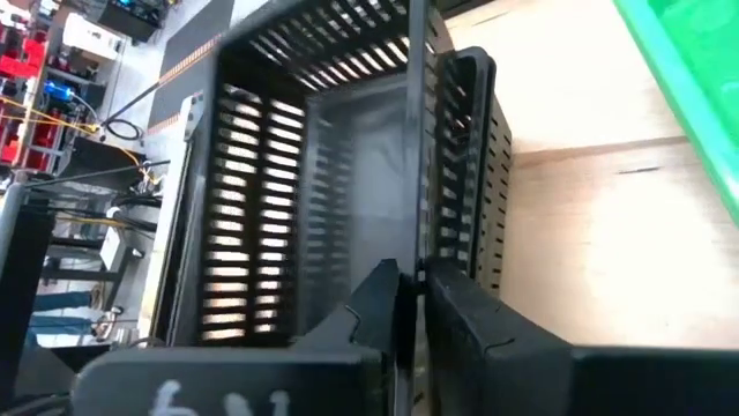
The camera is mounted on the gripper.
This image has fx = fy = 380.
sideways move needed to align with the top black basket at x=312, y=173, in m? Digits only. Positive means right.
-0.04
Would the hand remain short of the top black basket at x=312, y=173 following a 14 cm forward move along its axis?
No.
